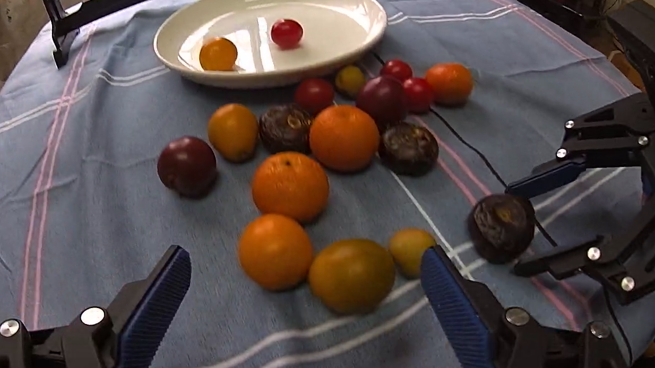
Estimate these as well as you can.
Cutting a taut straight cable from the camera to each object, which object, the yellow cherry tomato seen at (218, 54) or the yellow-green plum, gets the longer cable?
the yellow cherry tomato

Stretching a string straight from the camera to each, which of the yellow cherry tomato seen at (218, 54) or the yellow-green plum needs less string?
the yellow-green plum

Moving from the yellow cherry tomato seen at (218, 54) to the yellow-green plum, does the horizontal pixel coordinate increase?
yes

Suppose a haze effect is added that grows stronger toward the top of the picture; which of the yellow-green plum or the yellow cherry tomato seen at (218, 54) looks hazier?
the yellow cherry tomato

If the yellow cherry tomato seen at (218, 54) started tipping sideways toward the yellow-green plum, which side of the yellow cherry tomato seen at (218, 54), left or right as the camera sees it, would need a brace?
right

